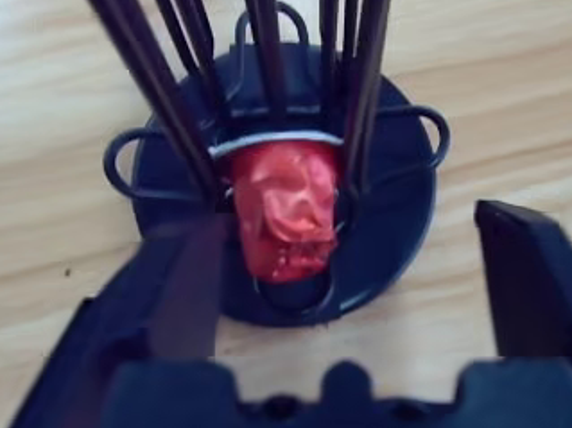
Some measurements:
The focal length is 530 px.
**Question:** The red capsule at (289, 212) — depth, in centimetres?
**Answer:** 12.0 cm

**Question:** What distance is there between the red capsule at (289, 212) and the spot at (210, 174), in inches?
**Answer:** 1.0 in

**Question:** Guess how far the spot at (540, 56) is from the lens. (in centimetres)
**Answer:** 21.3 cm

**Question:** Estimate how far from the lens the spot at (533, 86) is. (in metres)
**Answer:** 0.209 m

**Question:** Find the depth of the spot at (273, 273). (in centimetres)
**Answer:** 14.2 cm

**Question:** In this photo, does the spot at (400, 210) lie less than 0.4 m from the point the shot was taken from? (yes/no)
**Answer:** Yes

